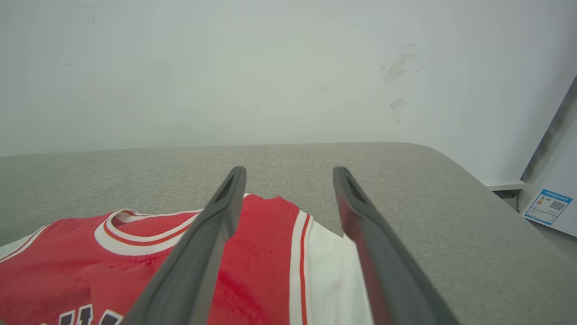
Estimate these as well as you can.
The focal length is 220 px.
The depth of the point at (418, 99) is 591mm.
From where the picture was taken, the point at (314, 33) is about 511mm away.
The distance between the lens and the pale wall at pixel (270, 68) is 547mm.
